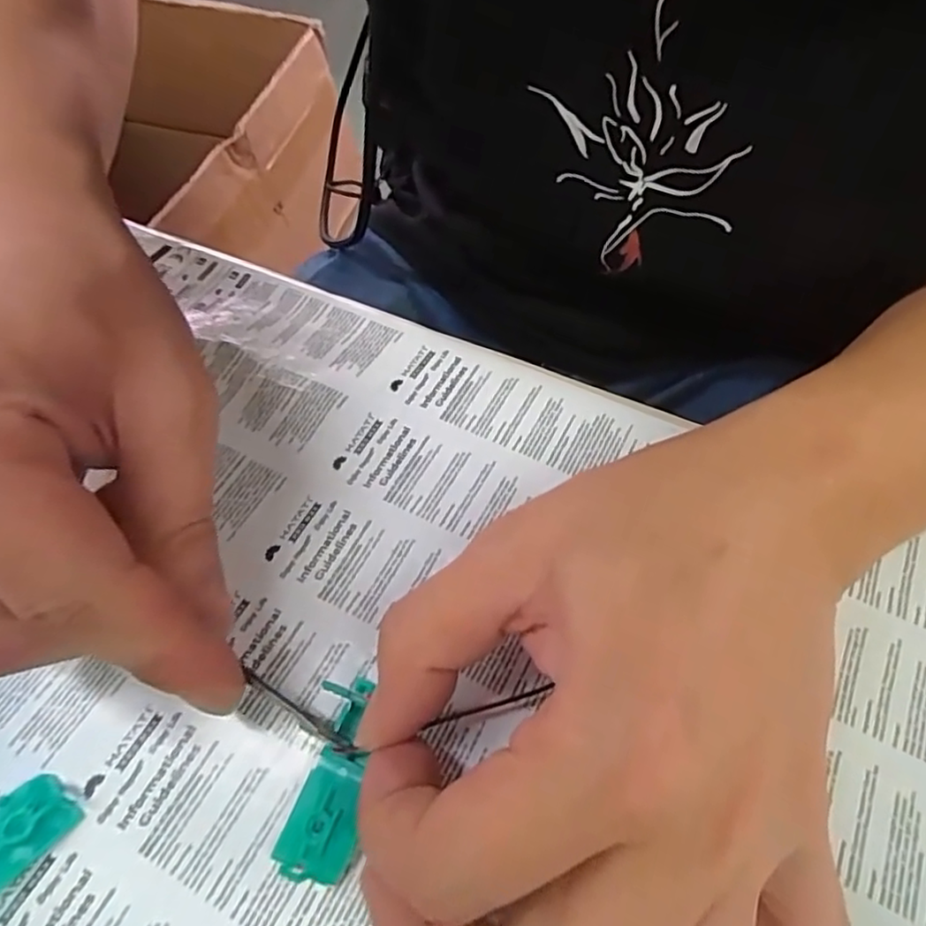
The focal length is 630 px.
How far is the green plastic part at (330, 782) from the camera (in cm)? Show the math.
Edges: (362, 675), (297, 881)
Physical size ≈ 5.4 cm
Apparent size = √((362 − 297)² + (881 − 675)²) = 216 px
Depth = focal length × physical size / apparent size = 630 × 5.4 / 216 = 15.8 cm
